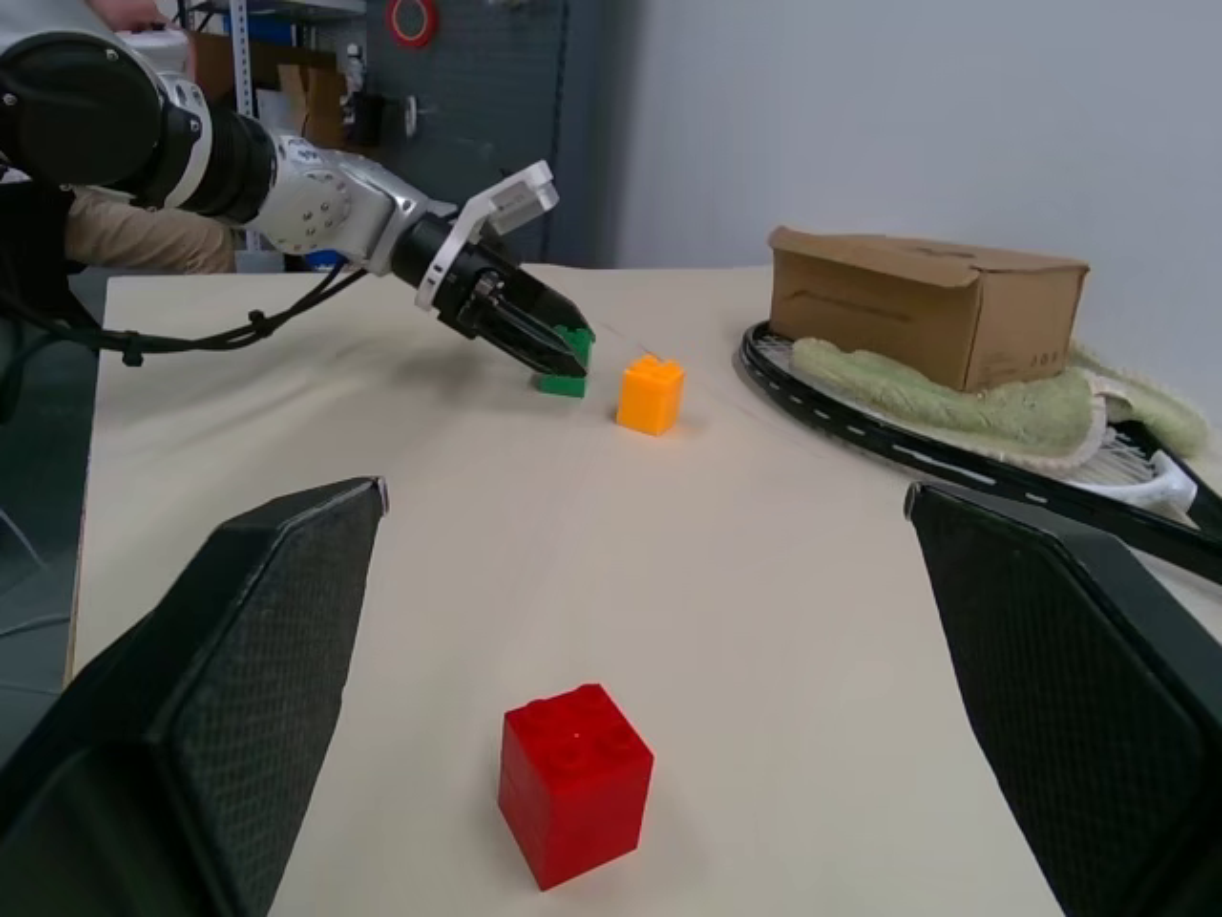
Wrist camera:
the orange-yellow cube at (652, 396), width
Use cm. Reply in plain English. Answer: Maybe 3.7 centimeters.
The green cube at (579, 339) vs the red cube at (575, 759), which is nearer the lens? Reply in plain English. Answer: I'd say the red cube.
